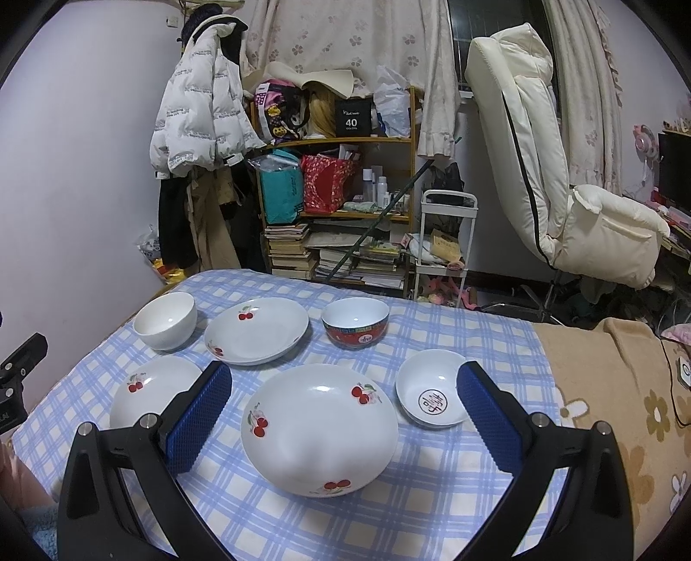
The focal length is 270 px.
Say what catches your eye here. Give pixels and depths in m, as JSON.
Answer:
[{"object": "black box", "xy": [353, 120], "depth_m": 0.902}, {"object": "small bowl", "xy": [432, 394], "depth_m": 0.328}, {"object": "cherry plate", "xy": [318, 427], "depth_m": 0.300}, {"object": "checked tablecloth", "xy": [453, 496], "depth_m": 0.205}]

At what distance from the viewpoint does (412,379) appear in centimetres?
33.7

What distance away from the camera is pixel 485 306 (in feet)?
3.68

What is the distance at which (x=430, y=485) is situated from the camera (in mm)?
224

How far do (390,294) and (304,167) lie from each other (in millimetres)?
701

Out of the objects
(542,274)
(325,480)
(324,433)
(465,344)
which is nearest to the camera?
(325,480)

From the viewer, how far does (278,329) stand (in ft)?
1.51

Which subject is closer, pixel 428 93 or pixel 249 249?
pixel 428 93

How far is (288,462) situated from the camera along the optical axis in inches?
9.97

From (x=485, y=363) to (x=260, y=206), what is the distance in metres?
1.13

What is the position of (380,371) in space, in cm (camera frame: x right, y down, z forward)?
(5.3, 12.6, 37.8)

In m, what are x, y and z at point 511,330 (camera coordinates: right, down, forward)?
(0.322, 0.086, 0.437)

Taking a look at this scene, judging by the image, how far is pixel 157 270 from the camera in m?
1.08

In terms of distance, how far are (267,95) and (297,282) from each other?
0.84 meters

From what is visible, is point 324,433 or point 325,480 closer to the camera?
point 325,480

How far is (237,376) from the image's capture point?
1.193 ft

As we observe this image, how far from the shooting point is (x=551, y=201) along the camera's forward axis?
525 millimetres

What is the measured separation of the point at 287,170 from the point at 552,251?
0.99m
